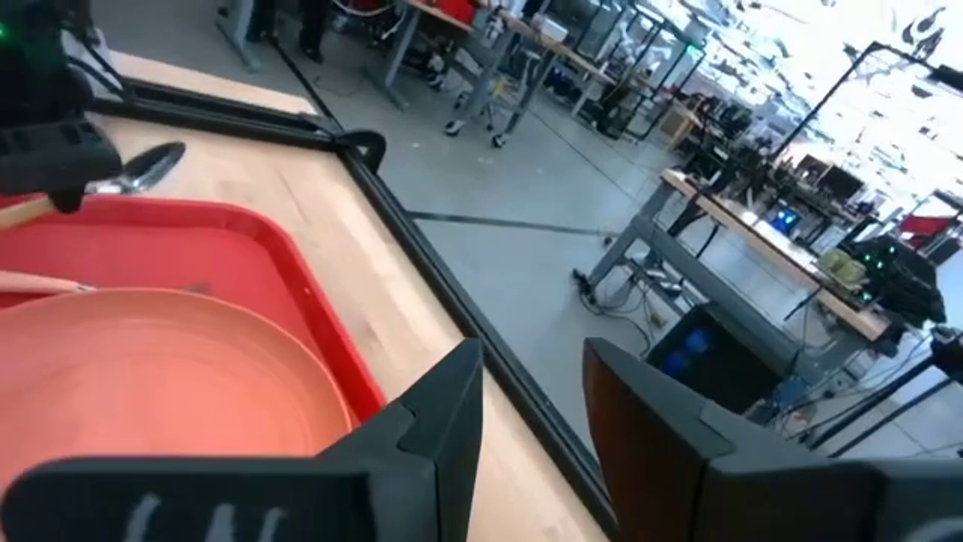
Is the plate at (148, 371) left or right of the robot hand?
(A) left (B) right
(A) left
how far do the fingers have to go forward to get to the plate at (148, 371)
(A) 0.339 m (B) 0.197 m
(B) 0.197 m
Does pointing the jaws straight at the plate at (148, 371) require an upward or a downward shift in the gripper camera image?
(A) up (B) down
(B) down
